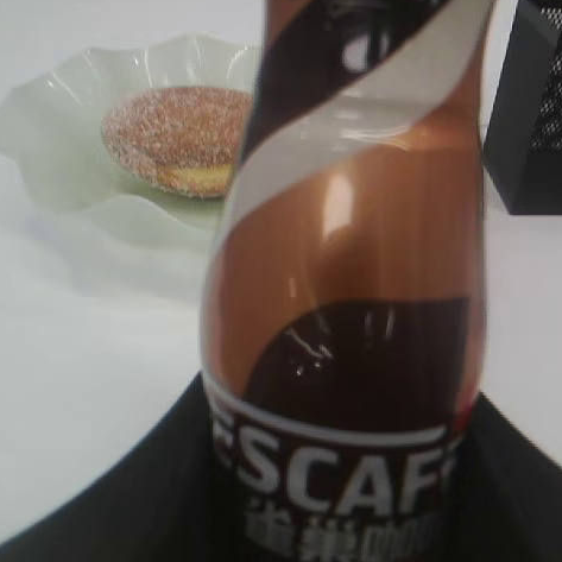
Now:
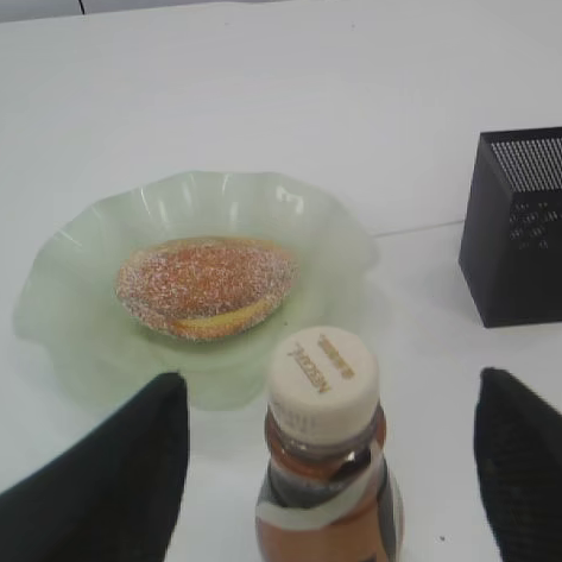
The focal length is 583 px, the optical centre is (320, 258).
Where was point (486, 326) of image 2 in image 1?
[510, 213]
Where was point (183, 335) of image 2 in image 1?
[174, 185]
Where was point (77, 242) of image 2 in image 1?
[65, 87]
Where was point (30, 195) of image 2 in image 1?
[21, 71]
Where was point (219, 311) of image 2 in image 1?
[216, 160]
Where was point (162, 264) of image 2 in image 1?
[156, 97]
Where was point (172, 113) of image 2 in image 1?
[182, 19]
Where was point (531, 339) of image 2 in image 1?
[559, 227]
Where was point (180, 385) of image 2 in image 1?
on the gripper
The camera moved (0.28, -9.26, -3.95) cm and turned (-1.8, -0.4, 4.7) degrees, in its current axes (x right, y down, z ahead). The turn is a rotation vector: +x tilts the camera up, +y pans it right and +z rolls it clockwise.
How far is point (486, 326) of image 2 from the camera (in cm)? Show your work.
In image 1: (510, 213)
Lens distortion: small
Corrected for the turn = (510, 213) rotated by (1.8, 0.4, -4.7) degrees = (510, 179)
Disparity in y = 179 - 326 = -147 px
Pixels from centre = 179 - 258 = -79 px
Depth = (focal length · move down - pixels from centre · move ahead) / disparity = (583 · (-9.26) - (-79) · (-3.95)) / (-147) = (-5398.58 - 312.05) / (-147) = -5710.63 / (-147) = 38.8 cm
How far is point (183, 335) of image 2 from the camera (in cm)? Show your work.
In image 1: (174, 185)
Lens distortion: small
Corrected for the turn = (174, 185) rotated by (1.8, 0.4, -4.7) degrees = (171, 179)
Disparity in y = 179 - 335 = -156 px
Pixels from centre = 179 - 258 = -79 px
Depth = (focal length · move down - pixels from centre · move ahead) / disparity = (583 · (-9.26) - (-79) · (-3.95)) / (-156) = (-5398.58 - 312.05) / (-156) = -5710.63 / (-156) = 36.6 cm
